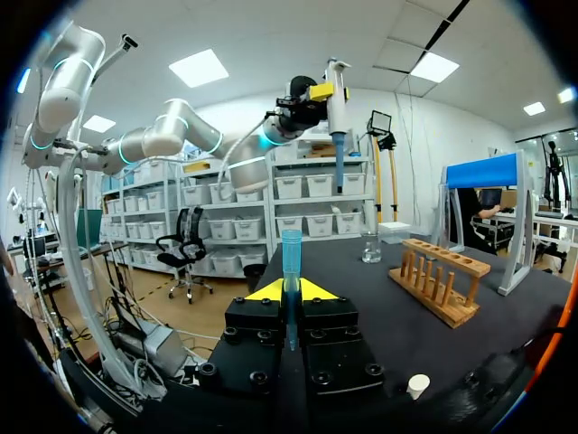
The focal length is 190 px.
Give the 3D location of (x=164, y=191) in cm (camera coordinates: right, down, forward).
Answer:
(-166.4, -26.1, 207.2)

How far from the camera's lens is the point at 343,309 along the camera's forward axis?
3.04 inches

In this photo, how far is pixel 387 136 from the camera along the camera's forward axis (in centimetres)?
190.9

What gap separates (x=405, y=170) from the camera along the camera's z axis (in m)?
2.374

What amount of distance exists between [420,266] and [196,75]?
271.3 cm

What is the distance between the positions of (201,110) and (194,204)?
1661 millimetres

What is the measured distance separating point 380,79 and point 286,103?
108.38 inches

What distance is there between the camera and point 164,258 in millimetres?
1583

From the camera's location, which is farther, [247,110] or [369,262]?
[247,110]

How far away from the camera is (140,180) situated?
2218 millimetres

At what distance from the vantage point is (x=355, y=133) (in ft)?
7.910

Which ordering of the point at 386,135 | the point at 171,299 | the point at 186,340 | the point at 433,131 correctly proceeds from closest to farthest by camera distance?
1. the point at 186,340
2. the point at 171,299
3. the point at 386,135
4. the point at 433,131

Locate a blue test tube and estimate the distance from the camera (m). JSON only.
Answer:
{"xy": [291, 262], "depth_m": 0.104}

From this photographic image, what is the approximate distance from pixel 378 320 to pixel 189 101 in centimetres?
335.4

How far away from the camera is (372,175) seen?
6.876 ft

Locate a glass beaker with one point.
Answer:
(370, 247)

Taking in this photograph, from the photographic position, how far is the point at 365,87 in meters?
2.317

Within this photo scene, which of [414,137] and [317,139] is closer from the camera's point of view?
[317,139]

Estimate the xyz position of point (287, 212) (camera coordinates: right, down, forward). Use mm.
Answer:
(-63, 8, 2368)
